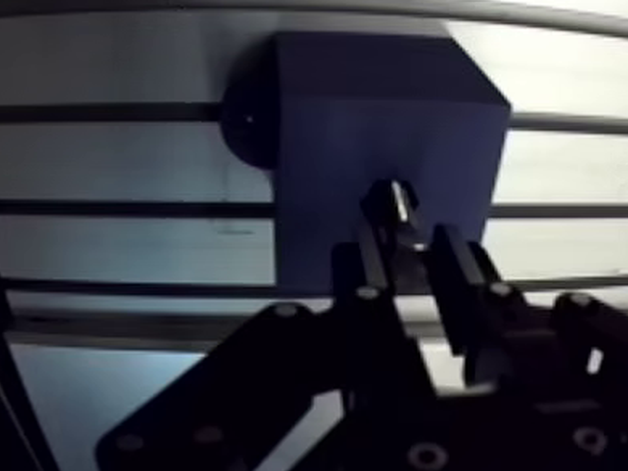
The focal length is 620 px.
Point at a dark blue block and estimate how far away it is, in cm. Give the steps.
Pixel: (393, 108)
Edge pixels: (277, 162), (498, 162)
Size in pixels = 498 - 277 = 221 px
True size ≈ 7.4 cm
Distance from the camera = focal length * true size / size in pixels = 620 * 7.4 / 221 = 20.8 cm
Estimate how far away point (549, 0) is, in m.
0.241
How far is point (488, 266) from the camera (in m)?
0.154
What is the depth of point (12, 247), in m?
0.296
